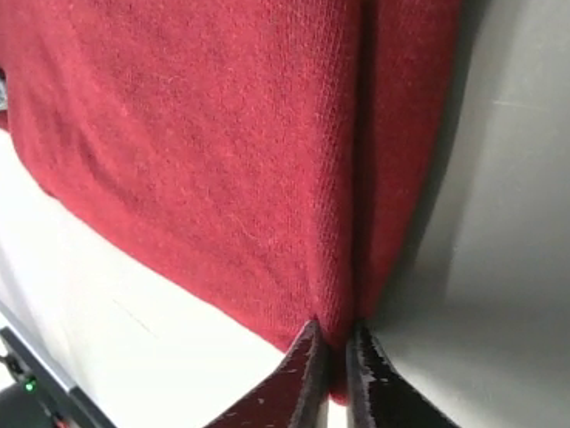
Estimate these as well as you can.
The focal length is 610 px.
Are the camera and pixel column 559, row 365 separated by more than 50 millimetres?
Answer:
Yes.
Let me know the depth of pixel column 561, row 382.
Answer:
108 millimetres.
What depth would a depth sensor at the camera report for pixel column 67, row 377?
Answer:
530 millimetres.
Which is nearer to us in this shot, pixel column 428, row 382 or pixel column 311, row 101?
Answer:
Pixel column 311, row 101.
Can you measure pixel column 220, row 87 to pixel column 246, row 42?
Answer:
19 millimetres.
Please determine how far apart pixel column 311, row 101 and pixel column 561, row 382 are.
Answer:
71 millimetres.
